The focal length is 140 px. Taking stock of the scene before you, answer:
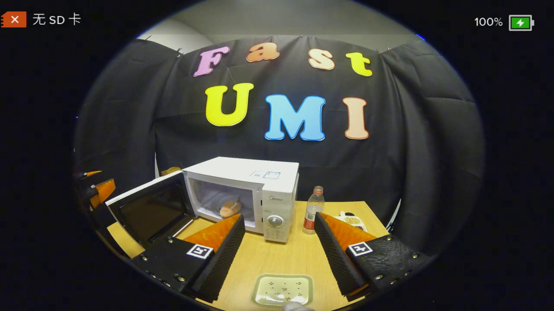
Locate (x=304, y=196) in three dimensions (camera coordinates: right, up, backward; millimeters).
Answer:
(160, -260, -798)

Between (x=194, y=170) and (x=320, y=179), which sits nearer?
(x=194, y=170)

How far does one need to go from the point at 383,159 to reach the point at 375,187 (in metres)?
0.21

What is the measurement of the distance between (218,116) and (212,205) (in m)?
0.58

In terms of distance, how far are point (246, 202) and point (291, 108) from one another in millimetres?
595

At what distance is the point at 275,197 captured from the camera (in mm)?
337

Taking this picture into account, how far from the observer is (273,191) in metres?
0.33

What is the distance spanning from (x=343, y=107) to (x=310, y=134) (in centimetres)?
28.5

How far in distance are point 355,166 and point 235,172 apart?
26.42 inches

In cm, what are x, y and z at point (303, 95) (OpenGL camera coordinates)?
(14.3, 40.7, -70.7)

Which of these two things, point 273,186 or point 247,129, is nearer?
point 273,186

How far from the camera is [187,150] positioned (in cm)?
79.4

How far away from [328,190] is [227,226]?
76.5 centimetres

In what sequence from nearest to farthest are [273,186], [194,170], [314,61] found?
1. [273,186]
2. [194,170]
3. [314,61]

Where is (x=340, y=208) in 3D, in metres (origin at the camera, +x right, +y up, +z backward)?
(0.314, -0.286, -0.600)

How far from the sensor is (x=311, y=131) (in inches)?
29.02

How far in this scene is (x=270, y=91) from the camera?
2.349 ft

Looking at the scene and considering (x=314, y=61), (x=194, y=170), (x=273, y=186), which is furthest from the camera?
(x=314, y=61)

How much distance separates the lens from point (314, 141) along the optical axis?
745 mm

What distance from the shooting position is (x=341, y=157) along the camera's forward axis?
0.74 m

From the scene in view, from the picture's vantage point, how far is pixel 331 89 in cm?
68.4

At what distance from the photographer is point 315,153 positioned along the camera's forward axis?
2.476 ft

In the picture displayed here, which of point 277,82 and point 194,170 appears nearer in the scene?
point 194,170
